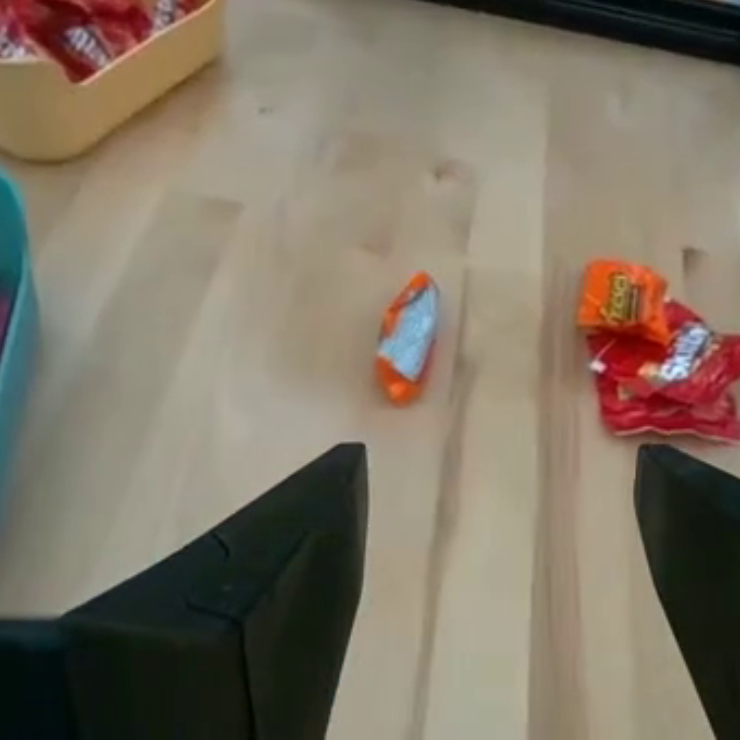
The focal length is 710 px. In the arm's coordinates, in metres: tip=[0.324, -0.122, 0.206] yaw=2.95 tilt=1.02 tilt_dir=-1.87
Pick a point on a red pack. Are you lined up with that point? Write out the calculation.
Red pack: pixel (680, 375)
Where the gripper would land if lowered vertically: (381, 736)
Offset right in the picture ≈ 0.147 m
Offset up in the picture ≈ 0.173 m
Picture right, in the arm's axes = (cos(yaw), sin(yaw)) = (cos(2.95), sin(2.95)) = (-0.982, 0.190)
Picture up, in the arm's axes = (-sin(yaw), cos(yaw)) = (-0.190, -0.982)
Move = offset right × picture right + offset up × picture up = 0.147 × (-0.982, 0.190) + 0.173 × (-0.190, -0.982) = (-0.177, -0.142) m
New position = tip + move = (0.324, -0.122) + (-0.177, -0.142) = (0.147, -0.264) m
Distance to move = √((-0.177)² + (-0.142)²) = 0.227 m
Lined up (within 0.02 m)? 0.227 ≥ 0.02, so no
